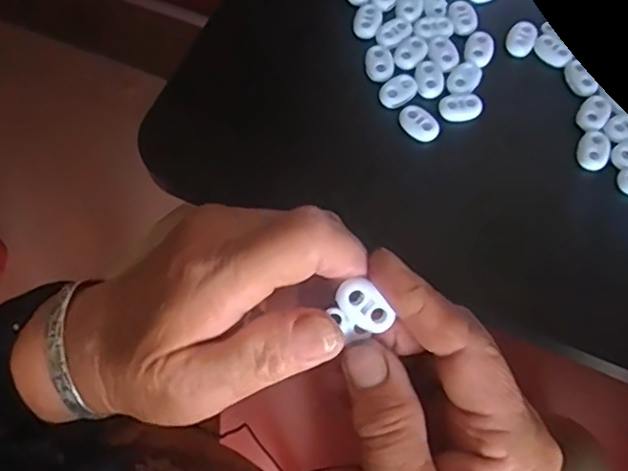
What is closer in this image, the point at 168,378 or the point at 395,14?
the point at 168,378

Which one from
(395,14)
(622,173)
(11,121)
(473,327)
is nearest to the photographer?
(473,327)

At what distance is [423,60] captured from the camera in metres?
0.34

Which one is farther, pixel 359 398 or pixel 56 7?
pixel 56 7

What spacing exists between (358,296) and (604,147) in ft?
0.59

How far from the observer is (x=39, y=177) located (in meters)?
1.23

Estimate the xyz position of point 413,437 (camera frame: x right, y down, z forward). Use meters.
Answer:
(0.032, 0.066, 0.199)

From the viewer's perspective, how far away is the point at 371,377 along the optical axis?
208 mm

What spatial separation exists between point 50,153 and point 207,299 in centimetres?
117.7

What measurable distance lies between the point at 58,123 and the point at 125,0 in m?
0.30

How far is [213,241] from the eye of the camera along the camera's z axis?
8.28 inches

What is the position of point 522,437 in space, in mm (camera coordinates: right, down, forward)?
(65, 63, 191)

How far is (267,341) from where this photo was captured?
206 millimetres

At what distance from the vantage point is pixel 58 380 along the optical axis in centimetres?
23.9

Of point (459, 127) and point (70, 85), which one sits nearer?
point (459, 127)

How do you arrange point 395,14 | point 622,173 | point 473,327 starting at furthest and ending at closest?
point 395,14 → point 622,173 → point 473,327

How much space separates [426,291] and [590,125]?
178 mm

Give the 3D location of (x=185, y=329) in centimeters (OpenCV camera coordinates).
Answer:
(-4.3, 3.1, 20.4)

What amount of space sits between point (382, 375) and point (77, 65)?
1.28m

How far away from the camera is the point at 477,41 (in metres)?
0.34

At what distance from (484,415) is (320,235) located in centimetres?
7.7

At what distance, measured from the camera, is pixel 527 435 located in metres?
0.19

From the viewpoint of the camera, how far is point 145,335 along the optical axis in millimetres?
208
